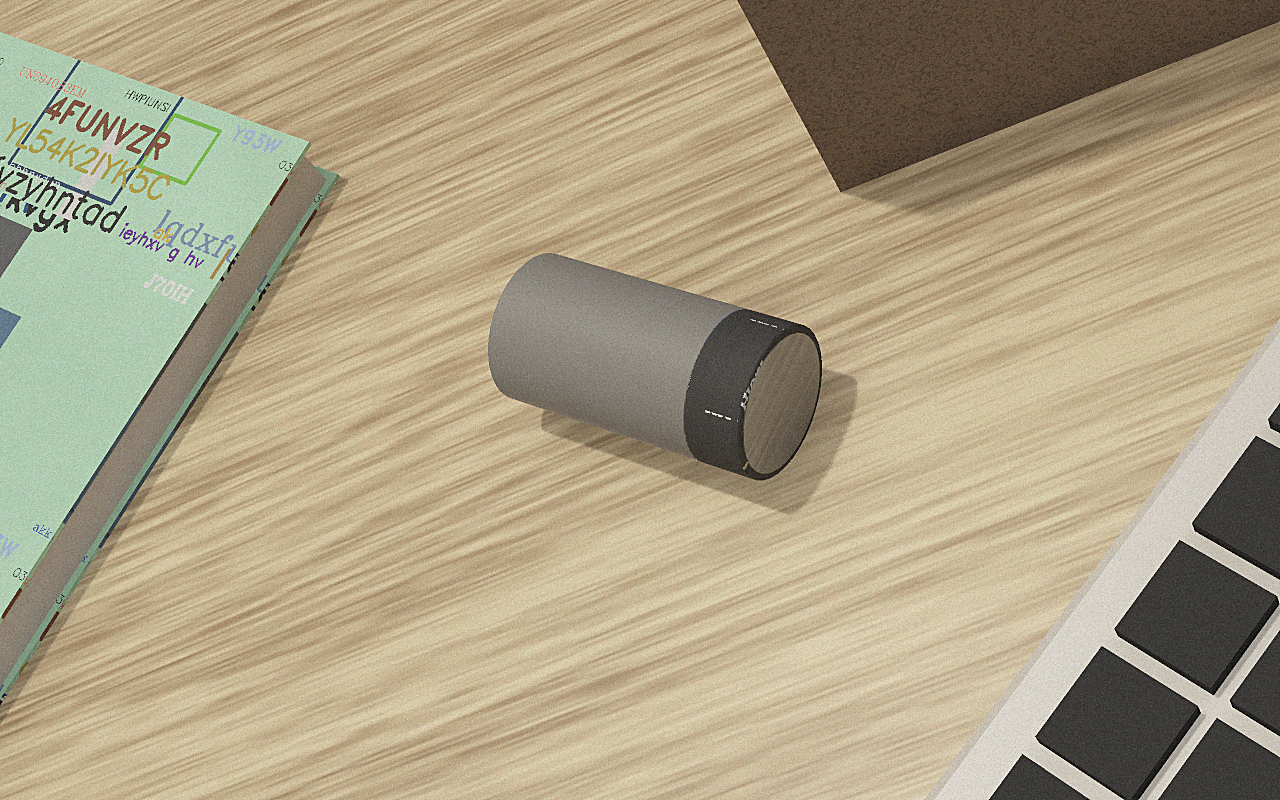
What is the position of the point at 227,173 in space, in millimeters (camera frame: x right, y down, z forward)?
(-79, -44, 411)

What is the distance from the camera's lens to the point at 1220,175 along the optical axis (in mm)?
347

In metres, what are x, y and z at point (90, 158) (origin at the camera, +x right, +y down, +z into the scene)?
(-0.110, -0.048, 0.427)

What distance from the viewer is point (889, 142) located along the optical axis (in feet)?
1.19

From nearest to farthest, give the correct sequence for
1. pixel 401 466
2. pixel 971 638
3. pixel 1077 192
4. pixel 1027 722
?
pixel 1027 722
pixel 971 638
pixel 1077 192
pixel 401 466

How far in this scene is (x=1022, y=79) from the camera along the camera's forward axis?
356mm

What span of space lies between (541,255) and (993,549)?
91 mm

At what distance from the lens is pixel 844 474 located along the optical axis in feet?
1.14

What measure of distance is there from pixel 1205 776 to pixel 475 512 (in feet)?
0.45

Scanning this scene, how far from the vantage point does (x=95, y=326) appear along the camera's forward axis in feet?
1.33

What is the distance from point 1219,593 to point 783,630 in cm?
7.2

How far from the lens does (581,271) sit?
1.167 ft

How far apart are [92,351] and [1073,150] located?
0.605 feet

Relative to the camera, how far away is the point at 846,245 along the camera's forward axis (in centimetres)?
36.7

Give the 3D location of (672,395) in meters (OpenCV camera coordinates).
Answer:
(0.005, -0.001, 0.338)

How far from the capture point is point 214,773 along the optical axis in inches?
14.39

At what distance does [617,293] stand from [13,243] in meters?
0.14

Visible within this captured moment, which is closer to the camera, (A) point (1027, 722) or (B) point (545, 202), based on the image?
(A) point (1027, 722)

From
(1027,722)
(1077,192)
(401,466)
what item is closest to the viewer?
(1027,722)

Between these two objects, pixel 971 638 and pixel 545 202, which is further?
pixel 545 202

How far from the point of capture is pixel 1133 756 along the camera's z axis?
0.29m

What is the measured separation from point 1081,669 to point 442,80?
18.4cm

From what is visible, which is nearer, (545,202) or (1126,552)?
(1126,552)
